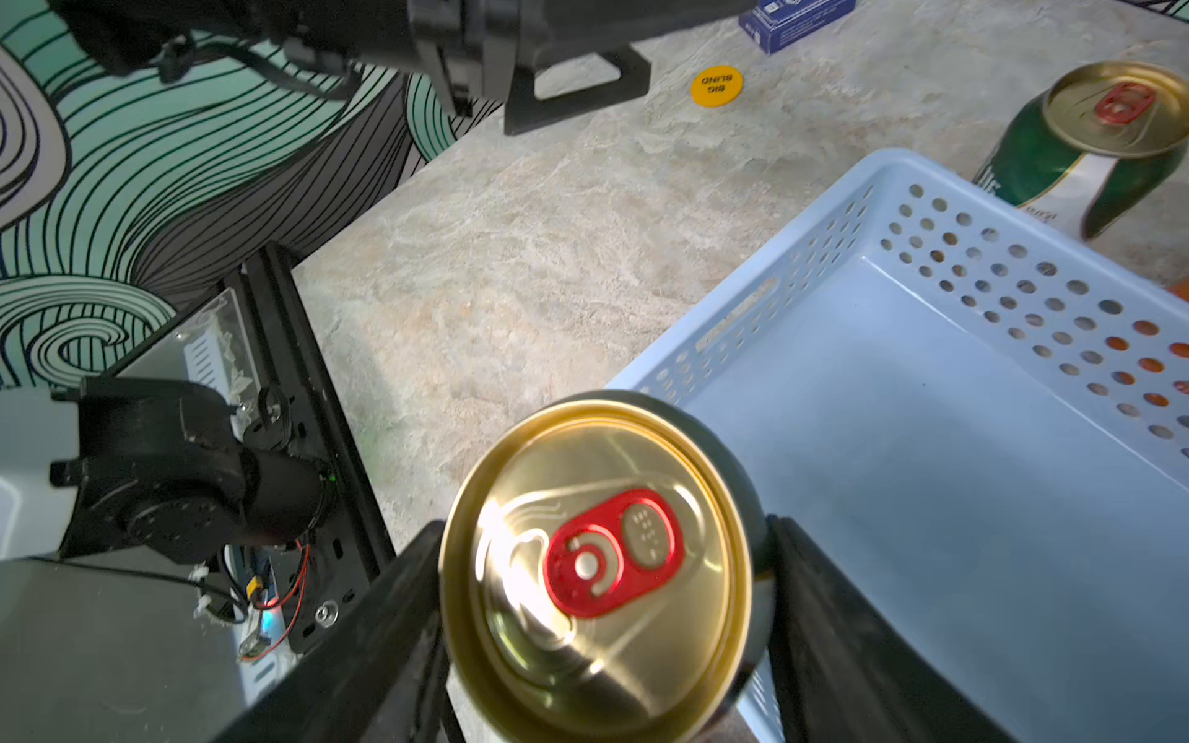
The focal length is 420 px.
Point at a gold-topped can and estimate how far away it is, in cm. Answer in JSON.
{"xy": [609, 586], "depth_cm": 6.8}
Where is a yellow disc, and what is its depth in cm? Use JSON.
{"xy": [716, 88], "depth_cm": 43.8}
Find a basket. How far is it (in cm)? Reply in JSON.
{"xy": [935, 373], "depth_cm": 26.8}
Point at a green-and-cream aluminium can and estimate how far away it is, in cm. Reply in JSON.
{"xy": [1092, 145], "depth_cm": 18.6}
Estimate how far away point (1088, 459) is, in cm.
23.0
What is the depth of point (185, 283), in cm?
48.4
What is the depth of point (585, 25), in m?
0.14
